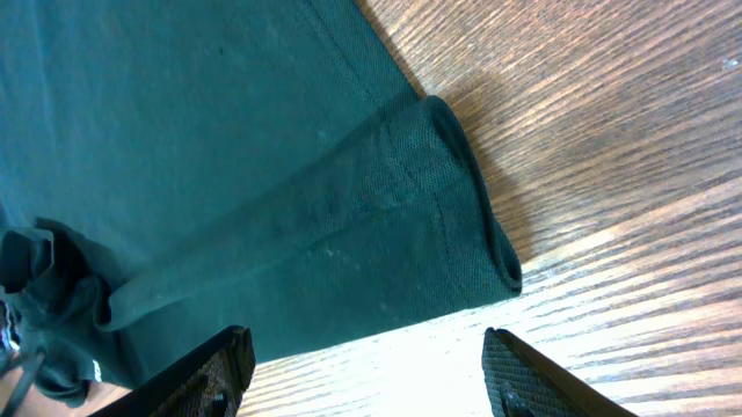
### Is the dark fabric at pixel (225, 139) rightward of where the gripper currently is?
Nope

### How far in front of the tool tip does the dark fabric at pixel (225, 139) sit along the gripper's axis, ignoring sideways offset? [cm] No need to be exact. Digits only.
11

